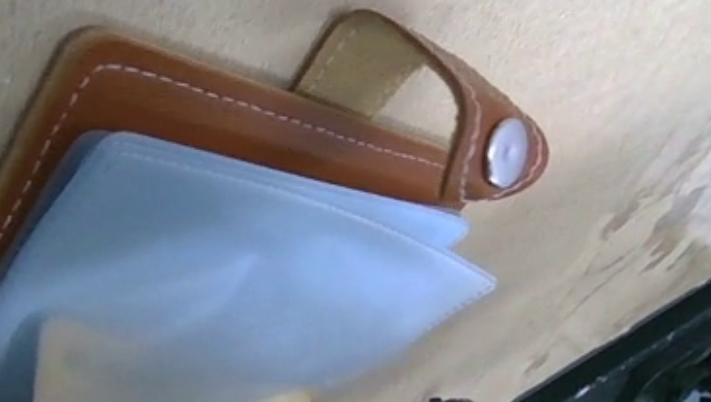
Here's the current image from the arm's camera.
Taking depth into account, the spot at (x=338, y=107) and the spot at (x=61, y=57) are 2in apart.
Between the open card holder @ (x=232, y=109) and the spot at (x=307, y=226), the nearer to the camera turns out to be the open card holder @ (x=232, y=109).
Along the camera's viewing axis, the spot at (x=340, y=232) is 6in out.
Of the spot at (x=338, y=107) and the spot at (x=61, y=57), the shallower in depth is the spot at (x=61, y=57).
